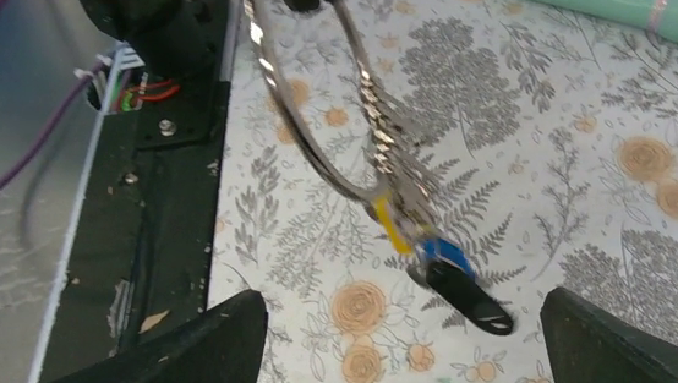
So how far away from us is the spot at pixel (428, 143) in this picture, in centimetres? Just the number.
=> 42.7
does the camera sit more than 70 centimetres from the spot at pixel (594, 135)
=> Nope
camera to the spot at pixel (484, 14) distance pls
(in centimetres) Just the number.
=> 48.8
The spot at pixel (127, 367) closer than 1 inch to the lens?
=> Nope
